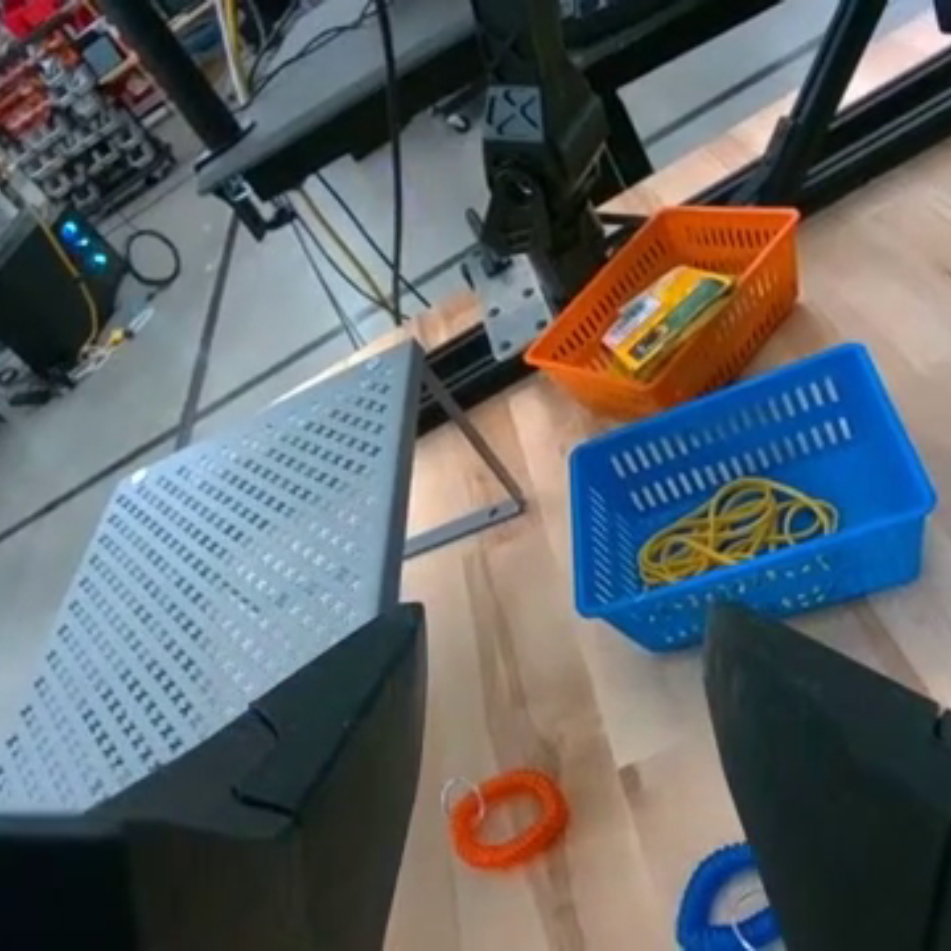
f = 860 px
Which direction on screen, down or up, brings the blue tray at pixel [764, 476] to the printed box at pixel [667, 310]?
up
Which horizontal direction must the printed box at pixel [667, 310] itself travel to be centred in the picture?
left
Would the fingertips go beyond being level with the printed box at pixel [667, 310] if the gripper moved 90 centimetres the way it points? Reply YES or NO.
YES
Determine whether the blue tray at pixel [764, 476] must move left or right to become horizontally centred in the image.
left
